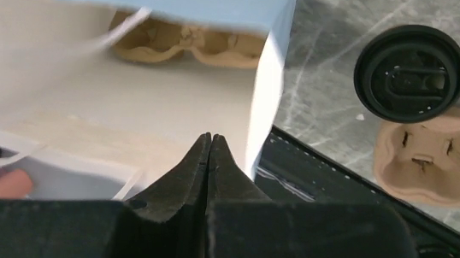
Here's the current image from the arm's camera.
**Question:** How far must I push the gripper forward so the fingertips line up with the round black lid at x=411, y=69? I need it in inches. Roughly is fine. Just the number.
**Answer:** 5

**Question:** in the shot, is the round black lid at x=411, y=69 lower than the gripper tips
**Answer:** no

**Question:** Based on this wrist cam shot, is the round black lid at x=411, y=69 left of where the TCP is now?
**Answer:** no

